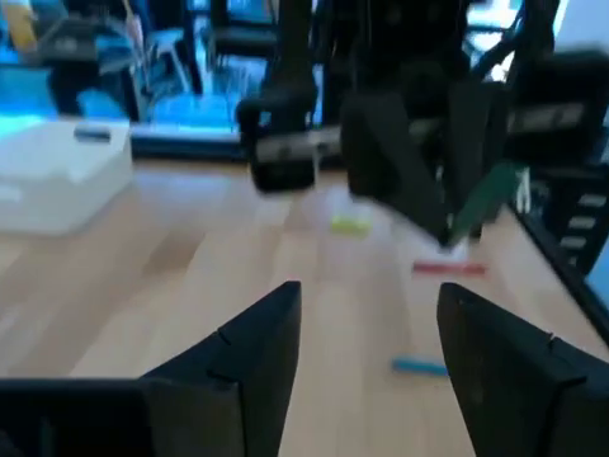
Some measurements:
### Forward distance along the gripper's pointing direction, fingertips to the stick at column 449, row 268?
~13.4 inches

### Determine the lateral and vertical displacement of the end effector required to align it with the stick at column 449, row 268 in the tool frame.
right: 4.8 inches, then down: 5.8 inches

